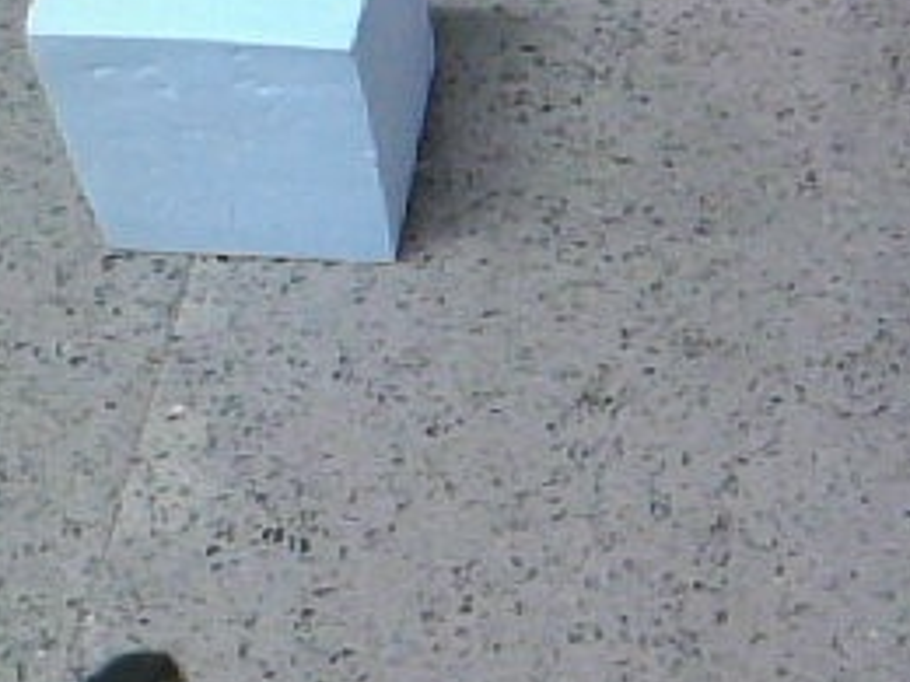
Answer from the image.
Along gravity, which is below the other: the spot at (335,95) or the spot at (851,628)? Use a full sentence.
The one that's lower is the spot at (851,628).
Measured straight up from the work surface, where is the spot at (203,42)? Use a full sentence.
Relative to the work surface, the height of the spot at (203,42) is 58 mm.
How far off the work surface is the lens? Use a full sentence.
The lens's height over the work surface is 271 mm.
